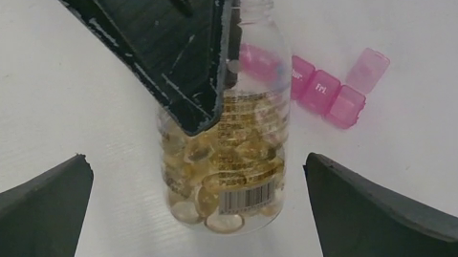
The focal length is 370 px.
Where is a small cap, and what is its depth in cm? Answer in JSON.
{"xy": [371, 65], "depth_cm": 35.9}
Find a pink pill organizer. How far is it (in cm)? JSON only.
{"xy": [318, 91], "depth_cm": 36.2}
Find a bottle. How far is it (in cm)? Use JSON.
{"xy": [223, 173], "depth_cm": 12.8}
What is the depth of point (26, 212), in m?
0.10
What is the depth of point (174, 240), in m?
0.34
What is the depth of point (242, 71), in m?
0.12
